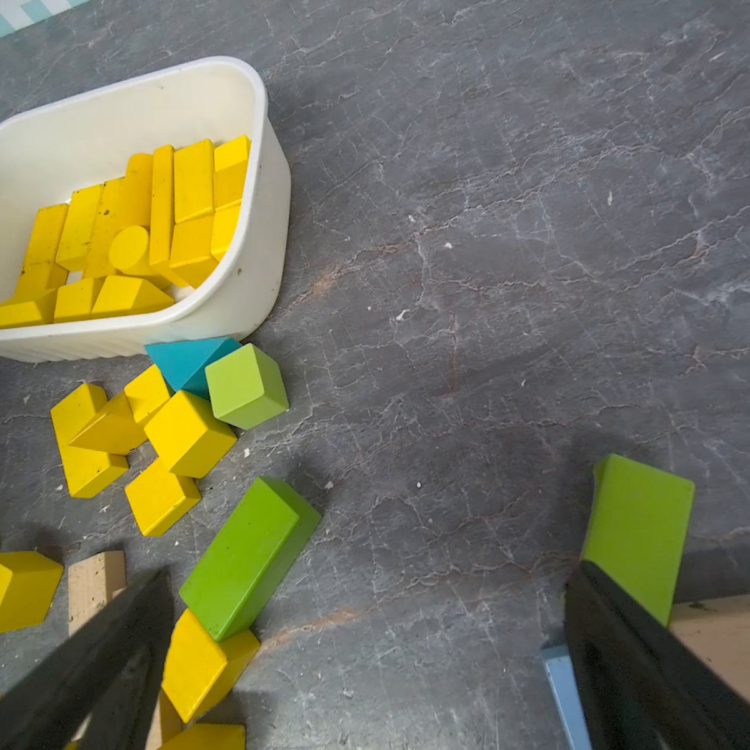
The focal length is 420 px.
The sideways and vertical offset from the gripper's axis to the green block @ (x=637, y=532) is 98 mm right and 31 mm down.
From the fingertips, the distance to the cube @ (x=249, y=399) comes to 136 mm.
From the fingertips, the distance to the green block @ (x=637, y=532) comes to 114 mm.
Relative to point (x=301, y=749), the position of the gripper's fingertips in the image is higher.
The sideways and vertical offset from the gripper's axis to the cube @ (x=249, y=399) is 59 mm left and 23 mm down.
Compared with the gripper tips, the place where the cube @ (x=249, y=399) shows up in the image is higher.
